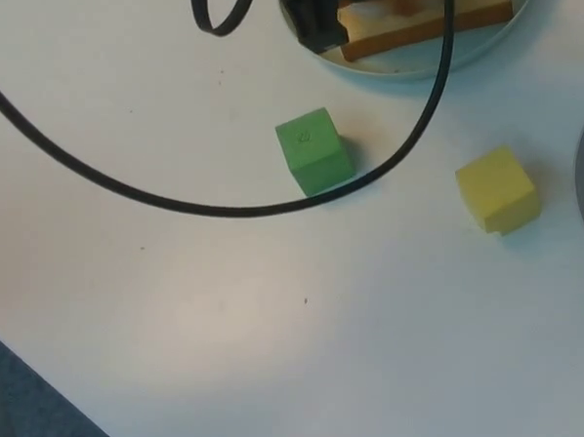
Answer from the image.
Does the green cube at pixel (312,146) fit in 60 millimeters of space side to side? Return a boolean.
True
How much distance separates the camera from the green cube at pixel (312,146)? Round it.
0.54 meters
